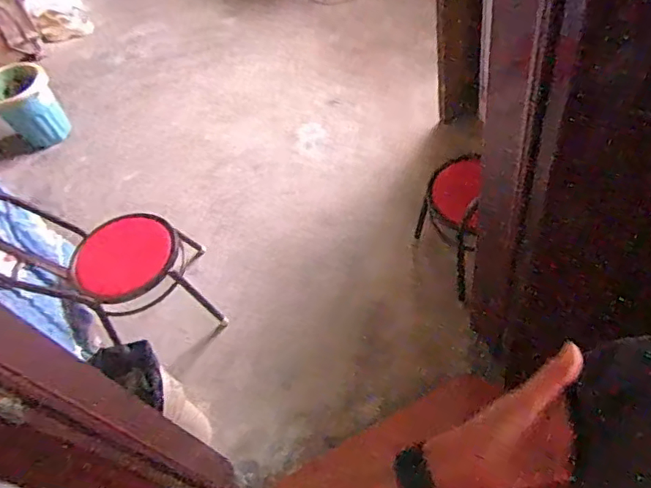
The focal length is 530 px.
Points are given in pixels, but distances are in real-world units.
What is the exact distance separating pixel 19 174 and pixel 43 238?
865 mm

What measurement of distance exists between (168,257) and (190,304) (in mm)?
222

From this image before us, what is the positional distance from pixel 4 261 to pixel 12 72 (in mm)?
1337

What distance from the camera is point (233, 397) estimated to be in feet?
5.66

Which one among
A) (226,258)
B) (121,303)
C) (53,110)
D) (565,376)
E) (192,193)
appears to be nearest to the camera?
(565,376)

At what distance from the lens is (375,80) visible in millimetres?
2426

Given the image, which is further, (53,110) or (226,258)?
(53,110)

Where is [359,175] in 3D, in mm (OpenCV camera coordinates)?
(150, -297, 2276)

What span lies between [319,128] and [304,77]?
371 mm

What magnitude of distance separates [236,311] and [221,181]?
0.75m

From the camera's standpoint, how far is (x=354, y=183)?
225.9cm

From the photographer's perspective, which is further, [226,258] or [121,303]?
[226,258]

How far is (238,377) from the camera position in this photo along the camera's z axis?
177.0cm

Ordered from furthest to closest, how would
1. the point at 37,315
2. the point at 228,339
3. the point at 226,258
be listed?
the point at 226,258 > the point at 228,339 > the point at 37,315

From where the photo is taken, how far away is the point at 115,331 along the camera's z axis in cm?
172.4

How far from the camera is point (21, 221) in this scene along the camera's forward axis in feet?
5.46

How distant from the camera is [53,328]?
1.50 m

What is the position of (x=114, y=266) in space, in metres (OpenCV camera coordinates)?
(-0.611, 0.068, 1.680)

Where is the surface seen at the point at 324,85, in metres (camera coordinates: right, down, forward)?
(0.002, -0.747, 2.528)

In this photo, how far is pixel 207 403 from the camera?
1.64 metres

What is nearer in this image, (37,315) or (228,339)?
(37,315)

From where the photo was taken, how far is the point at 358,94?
2.44m

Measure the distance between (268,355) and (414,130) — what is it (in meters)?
1.10
